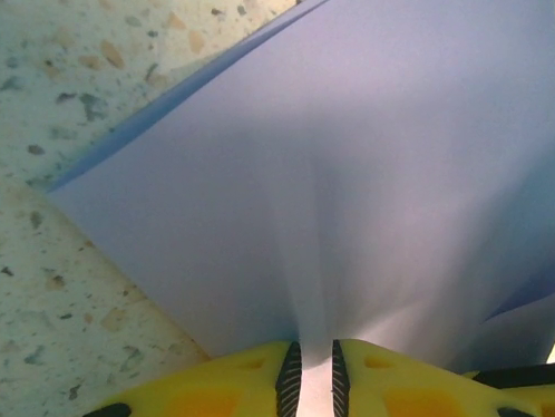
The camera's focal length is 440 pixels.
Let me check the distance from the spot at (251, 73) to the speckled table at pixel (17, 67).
Best guess: 3.1 centimetres.
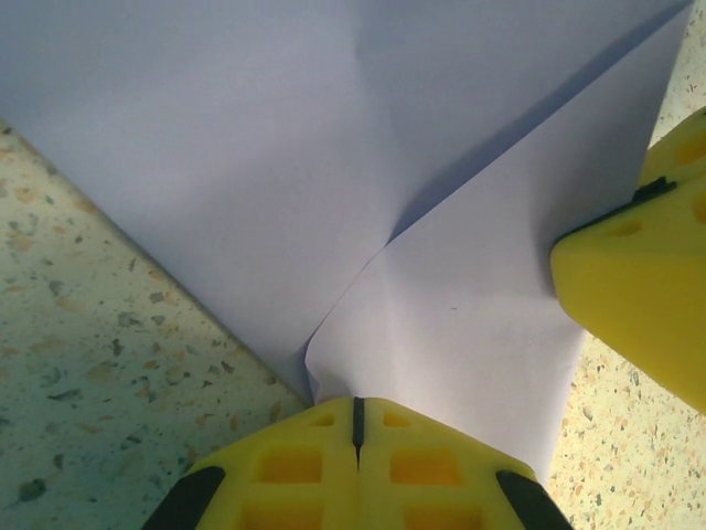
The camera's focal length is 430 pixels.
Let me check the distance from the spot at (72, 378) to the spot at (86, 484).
Best guess: 1.9 centimetres.
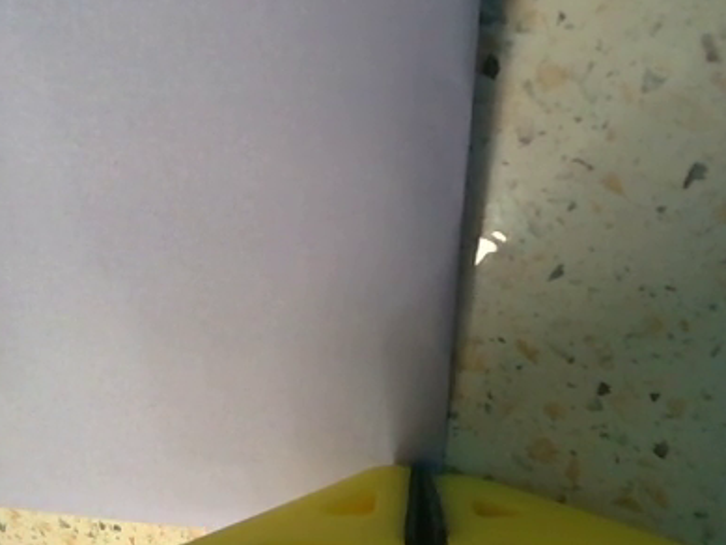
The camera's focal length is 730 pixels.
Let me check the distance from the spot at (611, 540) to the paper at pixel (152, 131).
Best guess: 6.7 centimetres.
